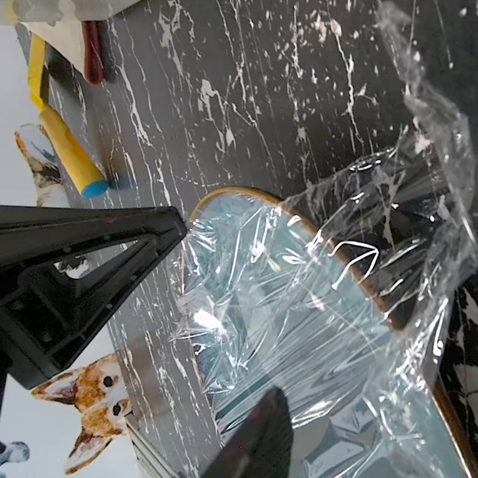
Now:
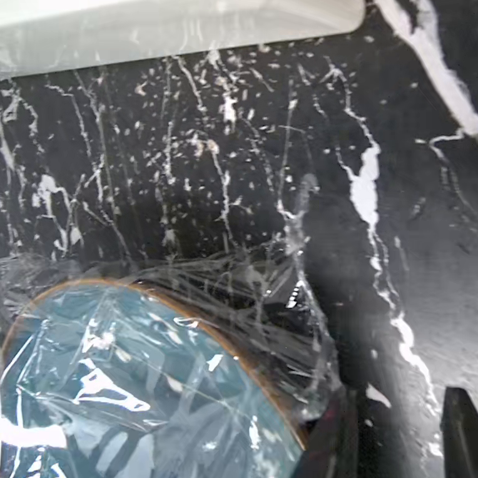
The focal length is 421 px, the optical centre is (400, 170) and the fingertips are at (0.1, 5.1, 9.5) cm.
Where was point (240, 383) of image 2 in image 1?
[363, 302]
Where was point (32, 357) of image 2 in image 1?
[206, 257]
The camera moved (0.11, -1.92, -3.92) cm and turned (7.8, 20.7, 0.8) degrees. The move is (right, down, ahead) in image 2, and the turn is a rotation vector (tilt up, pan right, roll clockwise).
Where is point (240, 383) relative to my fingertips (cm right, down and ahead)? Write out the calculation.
Match in image 1: (363, 302)
Lens distortion: small
Corrected for the turn = (363, 302) rotated by (-7.8, -20.7, -0.8) degrees = (192, 389)
Parallax in x = 192 - 240 = -48 px
Pixels from centre = 192 - 400 = -208 px
Depth = (focal length · move right - pixels from centre · move ahead) / parallax = (421 · 0.11 - (-208) · (-3.92)) / (-48) = (46.31 - 815.36) / (-48) = -769.05 / (-48) = 16.0 cm
Right of the camera ≈ -6.1 cm
Down from the camera ≈ 7.5 cm
Offset = (right, down, depth) - fingertips = (-6.1, 7.5, 16.0) - (0.1, 5.1, 9.5) = (-6.2, 2.4, 6.5) cm
Between the fingers? no
